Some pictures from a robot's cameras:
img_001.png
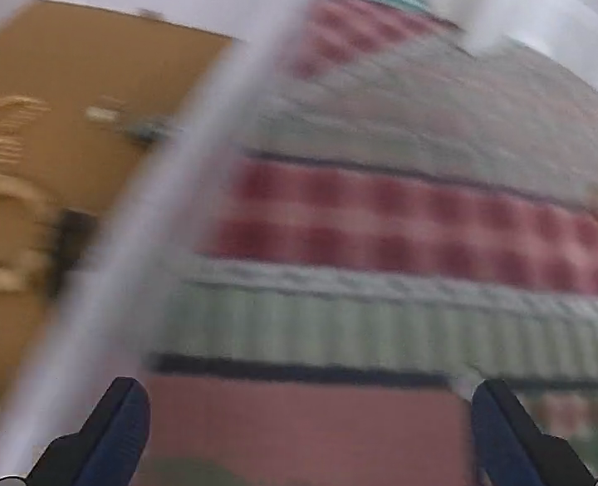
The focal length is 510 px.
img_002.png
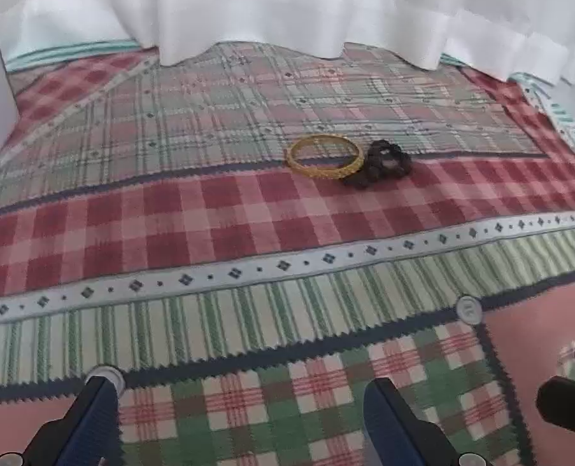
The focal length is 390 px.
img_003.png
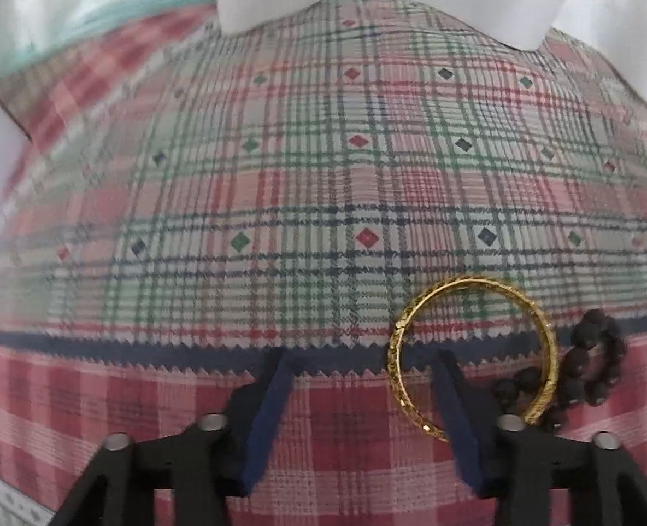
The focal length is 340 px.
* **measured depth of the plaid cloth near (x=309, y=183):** 15cm
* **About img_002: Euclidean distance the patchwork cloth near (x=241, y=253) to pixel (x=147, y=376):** 10cm
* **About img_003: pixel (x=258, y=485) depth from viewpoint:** 11cm
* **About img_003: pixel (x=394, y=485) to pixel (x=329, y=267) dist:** 9cm
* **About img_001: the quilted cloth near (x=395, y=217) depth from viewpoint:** 35cm
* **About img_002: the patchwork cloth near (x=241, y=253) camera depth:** 26cm
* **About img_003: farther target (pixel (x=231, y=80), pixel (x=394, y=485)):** Pixel (x=231, y=80)
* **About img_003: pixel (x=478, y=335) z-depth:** 12cm
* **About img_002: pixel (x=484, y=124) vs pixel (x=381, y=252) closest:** Pixel (x=381, y=252)
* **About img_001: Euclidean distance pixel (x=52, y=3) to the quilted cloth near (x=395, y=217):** 41cm
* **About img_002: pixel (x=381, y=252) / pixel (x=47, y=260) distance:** 24cm
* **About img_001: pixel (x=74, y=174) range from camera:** 32cm
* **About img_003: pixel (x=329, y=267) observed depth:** 13cm
